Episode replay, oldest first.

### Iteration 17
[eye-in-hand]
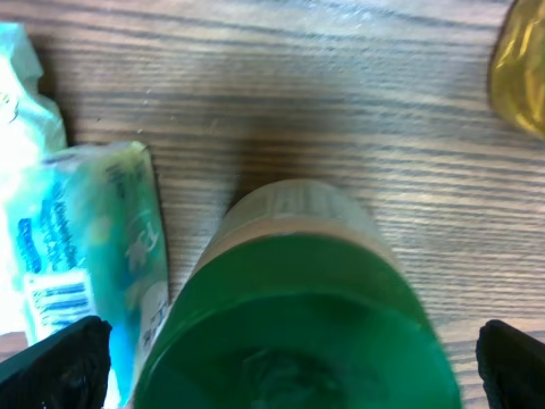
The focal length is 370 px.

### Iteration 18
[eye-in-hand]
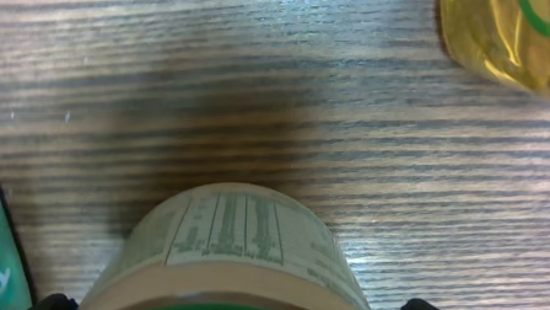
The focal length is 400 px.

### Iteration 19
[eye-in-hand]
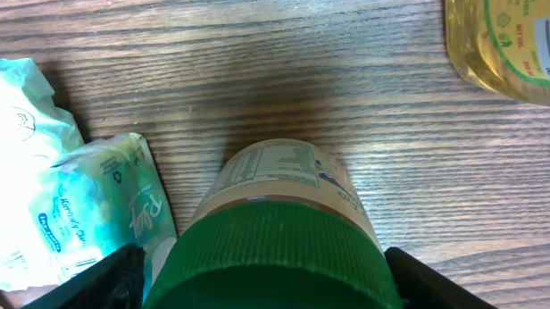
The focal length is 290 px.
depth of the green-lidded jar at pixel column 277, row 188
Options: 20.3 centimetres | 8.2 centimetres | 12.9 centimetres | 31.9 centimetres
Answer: 8.2 centimetres
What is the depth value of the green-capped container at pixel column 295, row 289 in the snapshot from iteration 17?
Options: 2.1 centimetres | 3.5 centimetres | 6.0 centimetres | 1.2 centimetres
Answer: 6.0 centimetres
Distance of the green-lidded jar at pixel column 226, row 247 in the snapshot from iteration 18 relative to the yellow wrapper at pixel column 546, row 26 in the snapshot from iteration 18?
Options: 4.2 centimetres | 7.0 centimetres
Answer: 7.0 centimetres
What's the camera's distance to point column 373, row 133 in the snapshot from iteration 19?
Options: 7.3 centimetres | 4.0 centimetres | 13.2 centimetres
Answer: 13.2 centimetres
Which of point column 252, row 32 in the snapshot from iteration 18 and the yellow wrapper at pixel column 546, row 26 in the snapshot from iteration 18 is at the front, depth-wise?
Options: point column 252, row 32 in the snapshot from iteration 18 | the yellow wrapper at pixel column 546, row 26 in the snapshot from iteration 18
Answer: the yellow wrapper at pixel column 546, row 26 in the snapshot from iteration 18
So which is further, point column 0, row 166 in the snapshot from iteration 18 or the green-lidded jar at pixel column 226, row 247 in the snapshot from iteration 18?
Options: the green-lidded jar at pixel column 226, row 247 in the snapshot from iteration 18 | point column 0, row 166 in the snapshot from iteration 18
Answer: point column 0, row 166 in the snapshot from iteration 18
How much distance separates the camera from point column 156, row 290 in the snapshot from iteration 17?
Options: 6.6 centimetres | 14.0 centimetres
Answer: 14.0 centimetres
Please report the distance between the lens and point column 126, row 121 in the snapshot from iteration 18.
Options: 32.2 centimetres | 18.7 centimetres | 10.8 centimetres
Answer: 10.8 centimetres
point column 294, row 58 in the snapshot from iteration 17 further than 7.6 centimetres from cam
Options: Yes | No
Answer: Yes
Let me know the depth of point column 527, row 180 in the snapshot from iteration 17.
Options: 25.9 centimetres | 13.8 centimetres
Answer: 13.8 centimetres
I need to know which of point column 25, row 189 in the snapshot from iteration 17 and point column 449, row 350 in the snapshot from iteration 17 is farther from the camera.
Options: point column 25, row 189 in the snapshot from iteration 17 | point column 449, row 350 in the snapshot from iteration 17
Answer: point column 449, row 350 in the snapshot from iteration 17
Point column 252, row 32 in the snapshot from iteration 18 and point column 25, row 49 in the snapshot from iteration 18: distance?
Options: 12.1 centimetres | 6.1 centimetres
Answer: 6.1 centimetres
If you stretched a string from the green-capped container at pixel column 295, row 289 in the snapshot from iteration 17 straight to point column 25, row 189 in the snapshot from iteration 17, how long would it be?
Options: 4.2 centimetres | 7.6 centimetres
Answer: 7.6 centimetres
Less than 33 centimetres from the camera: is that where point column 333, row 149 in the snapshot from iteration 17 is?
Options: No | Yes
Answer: Yes
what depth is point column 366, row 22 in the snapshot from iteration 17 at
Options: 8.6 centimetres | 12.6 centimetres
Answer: 12.6 centimetres
